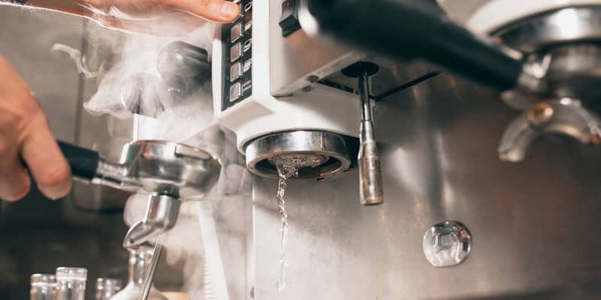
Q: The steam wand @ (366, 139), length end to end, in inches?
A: It comes to about 3.9 in.
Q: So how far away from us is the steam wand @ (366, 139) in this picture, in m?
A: Maybe 0.560 m.
